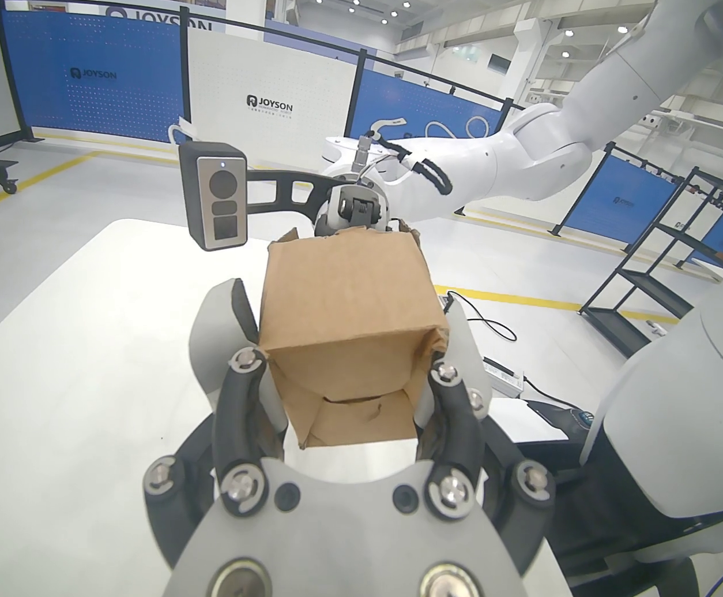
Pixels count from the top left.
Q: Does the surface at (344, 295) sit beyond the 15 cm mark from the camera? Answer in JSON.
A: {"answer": false}
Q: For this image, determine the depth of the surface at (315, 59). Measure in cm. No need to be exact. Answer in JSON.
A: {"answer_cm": 221}
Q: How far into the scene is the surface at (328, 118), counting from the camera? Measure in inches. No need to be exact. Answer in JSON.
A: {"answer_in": 99}
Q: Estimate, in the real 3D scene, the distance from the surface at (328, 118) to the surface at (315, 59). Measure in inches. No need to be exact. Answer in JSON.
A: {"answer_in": 17}
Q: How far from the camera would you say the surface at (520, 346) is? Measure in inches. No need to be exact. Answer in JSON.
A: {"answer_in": 61}
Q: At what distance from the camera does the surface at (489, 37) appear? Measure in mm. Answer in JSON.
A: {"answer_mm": 4532}
